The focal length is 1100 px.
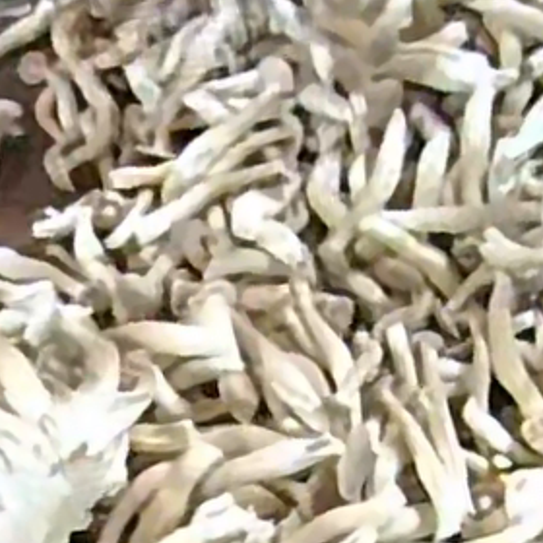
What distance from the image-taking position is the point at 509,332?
2.011ft

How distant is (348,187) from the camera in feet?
2.230

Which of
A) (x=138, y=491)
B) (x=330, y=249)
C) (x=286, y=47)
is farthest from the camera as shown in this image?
(x=286, y=47)

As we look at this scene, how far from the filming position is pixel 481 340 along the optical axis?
2.036 ft

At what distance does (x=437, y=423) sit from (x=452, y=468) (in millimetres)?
25

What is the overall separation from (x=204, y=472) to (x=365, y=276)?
0.511 feet

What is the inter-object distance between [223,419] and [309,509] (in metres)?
0.072

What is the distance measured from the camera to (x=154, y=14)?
731 mm

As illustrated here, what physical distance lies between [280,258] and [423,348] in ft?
0.315

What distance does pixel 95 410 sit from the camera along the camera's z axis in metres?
0.534

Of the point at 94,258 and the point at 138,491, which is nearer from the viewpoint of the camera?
the point at 138,491

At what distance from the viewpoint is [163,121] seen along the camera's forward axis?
70.4 centimetres

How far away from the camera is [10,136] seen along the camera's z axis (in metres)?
0.755

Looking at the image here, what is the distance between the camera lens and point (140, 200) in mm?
684

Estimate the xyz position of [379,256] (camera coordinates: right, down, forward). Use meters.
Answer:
(0.063, -0.008, 0.645)

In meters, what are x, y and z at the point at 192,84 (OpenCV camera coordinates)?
(-0.051, -0.120, 0.709)

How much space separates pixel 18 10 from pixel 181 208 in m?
0.269

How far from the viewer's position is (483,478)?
0.599 m

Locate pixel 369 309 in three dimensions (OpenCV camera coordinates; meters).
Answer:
(0.057, 0.022, 0.635)

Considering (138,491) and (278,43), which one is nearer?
(138,491)

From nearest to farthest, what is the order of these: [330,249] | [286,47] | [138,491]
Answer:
[138,491], [330,249], [286,47]

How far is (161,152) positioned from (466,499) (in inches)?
11.50

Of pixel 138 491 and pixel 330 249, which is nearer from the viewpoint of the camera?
pixel 138 491
